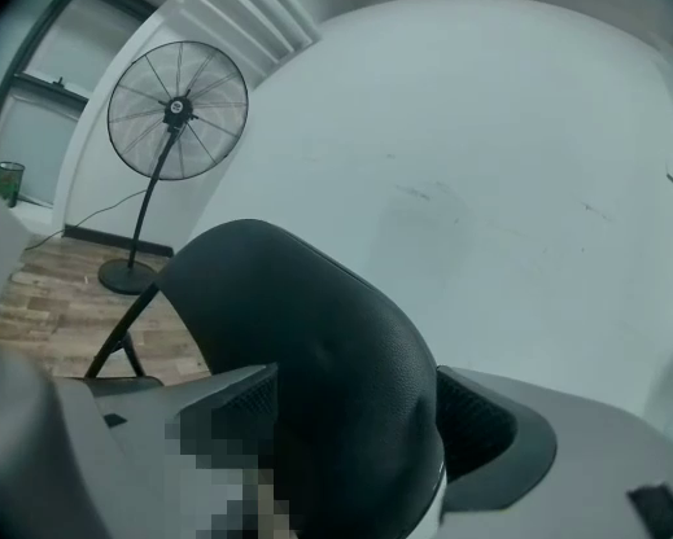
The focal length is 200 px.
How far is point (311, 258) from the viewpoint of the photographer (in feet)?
0.495

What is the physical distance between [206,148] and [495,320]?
56.13 inches

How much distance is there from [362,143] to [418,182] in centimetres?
23.1

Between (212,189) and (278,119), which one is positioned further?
(212,189)

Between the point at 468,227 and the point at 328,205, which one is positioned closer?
the point at 468,227

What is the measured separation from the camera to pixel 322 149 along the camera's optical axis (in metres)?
0.608

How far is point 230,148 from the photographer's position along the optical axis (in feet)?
3.188

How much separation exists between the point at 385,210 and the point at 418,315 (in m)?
0.253

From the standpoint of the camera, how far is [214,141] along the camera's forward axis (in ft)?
2.980

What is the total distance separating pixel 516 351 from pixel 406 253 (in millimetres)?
296

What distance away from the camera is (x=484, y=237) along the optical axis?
1.060 feet

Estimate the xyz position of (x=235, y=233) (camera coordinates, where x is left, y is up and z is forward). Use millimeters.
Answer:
(101, 36, 184)

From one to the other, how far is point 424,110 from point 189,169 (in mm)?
1174

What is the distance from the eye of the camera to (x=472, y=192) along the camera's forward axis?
1.132 ft

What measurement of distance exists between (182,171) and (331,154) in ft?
3.042

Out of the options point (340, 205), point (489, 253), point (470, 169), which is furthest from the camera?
point (340, 205)

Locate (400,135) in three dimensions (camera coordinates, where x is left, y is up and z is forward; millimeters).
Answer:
(-167, 368, 459)

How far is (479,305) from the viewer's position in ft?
1.020

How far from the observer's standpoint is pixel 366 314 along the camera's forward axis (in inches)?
4.87

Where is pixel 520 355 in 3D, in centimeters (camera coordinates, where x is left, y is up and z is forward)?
(-33.3, -15.7, 25.1)

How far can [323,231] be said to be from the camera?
539 millimetres

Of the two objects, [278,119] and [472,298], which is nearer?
[472,298]

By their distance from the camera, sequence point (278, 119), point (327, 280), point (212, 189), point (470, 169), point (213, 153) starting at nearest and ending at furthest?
point (327, 280) → point (470, 169) → point (278, 119) → point (213, 153) → point (212, 189)
